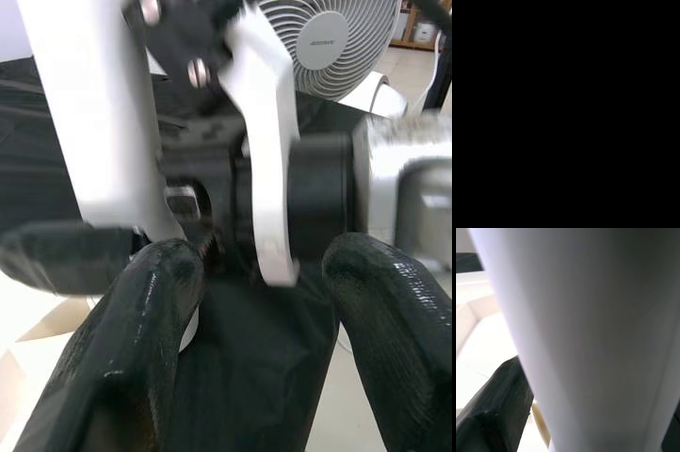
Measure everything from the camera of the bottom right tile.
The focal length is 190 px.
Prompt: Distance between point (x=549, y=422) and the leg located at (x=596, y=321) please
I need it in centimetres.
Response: 4.6 cm

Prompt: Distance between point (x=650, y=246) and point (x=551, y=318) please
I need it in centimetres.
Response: 2.5 cm

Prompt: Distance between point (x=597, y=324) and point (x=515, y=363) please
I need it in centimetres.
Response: 4.4 cm

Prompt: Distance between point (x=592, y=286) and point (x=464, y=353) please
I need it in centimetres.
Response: 22.2 cm

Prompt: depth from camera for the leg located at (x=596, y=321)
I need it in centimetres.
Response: 4.1 cm

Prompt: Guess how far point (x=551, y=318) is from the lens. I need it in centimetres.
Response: 4.4 cm

